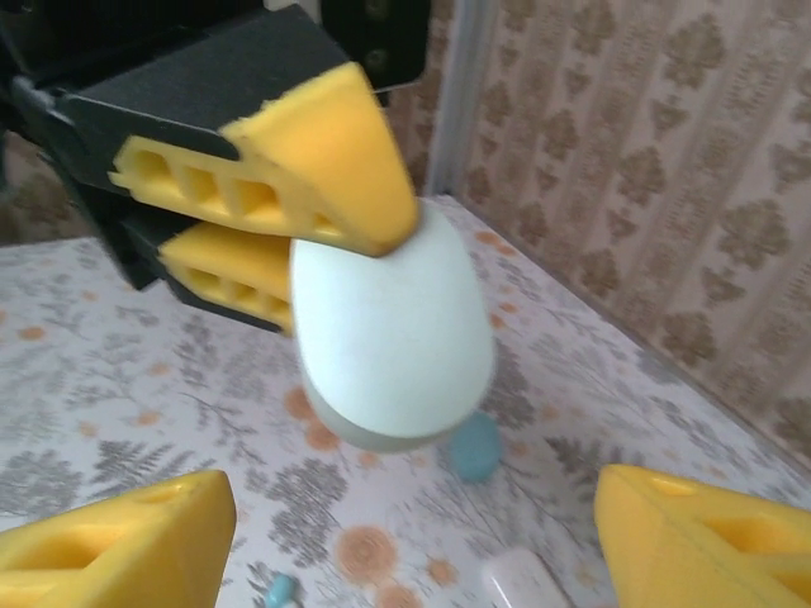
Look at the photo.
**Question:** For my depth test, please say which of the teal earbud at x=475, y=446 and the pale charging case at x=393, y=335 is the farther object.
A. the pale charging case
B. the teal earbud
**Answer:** B.

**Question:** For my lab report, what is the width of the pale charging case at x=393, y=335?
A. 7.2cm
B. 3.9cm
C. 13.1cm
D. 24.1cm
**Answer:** B.

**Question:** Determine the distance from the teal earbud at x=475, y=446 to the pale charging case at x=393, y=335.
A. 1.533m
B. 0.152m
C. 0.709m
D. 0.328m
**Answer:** D.

